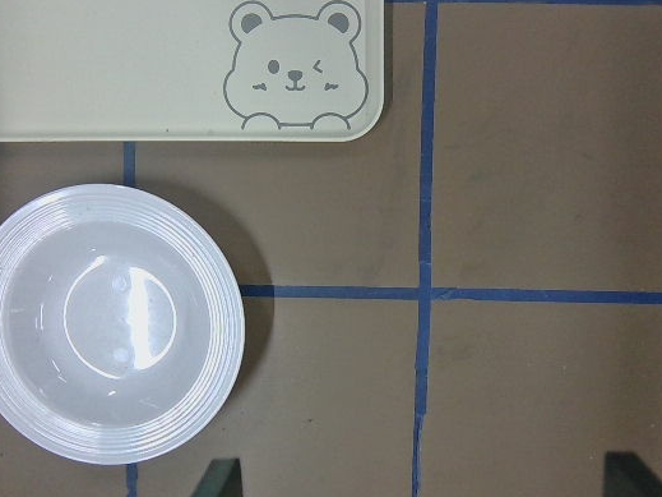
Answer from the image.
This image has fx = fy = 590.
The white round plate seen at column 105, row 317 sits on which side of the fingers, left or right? left
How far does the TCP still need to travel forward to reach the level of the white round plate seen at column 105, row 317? 327 millimeters
